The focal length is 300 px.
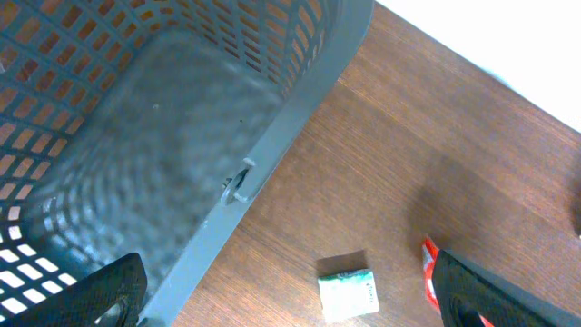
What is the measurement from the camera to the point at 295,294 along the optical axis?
42.3cm

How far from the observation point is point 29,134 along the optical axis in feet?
1.107

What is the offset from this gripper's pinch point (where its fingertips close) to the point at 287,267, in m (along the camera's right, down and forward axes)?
(-0.005, 0.116, 0.331)

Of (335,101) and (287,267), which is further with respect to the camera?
(335,101)

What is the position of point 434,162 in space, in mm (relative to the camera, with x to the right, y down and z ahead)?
(218, -3, 447)

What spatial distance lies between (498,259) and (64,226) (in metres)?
0.619

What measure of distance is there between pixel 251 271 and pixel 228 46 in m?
0.314

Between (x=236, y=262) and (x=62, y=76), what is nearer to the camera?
(x=62, y=76)

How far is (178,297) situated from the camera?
158 millimetres

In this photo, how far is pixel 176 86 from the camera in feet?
1.366

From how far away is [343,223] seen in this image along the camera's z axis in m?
0.435

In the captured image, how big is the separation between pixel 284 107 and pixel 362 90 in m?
0.328

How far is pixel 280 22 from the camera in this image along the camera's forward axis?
0.267 metres

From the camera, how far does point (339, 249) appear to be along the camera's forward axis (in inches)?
16.96

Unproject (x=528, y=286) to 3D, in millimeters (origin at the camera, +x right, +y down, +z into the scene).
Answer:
(350, 180, 429)

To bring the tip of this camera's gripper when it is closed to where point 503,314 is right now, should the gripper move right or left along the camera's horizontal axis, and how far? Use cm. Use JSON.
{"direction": "right", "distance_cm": 4.8}

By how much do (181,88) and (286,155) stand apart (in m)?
0.178

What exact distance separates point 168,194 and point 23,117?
0.178m

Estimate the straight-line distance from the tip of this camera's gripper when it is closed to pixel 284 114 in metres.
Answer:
0.089

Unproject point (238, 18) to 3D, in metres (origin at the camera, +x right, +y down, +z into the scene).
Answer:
(-0.056, -0.155, 0.312)

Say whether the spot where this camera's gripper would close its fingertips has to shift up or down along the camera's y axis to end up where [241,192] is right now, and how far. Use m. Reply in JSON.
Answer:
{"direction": "up", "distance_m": 0.019}

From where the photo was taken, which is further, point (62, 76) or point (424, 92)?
point (424, 92)

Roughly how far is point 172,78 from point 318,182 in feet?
0.845

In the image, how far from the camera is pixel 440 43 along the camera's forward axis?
469 mm

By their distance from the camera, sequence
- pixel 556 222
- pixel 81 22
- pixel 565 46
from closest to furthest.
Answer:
pixel 81 22 < pixel 565 46 < pixel 556 222

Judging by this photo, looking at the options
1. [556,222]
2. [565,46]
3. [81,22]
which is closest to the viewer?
[81,22]

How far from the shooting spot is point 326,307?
1.303ft
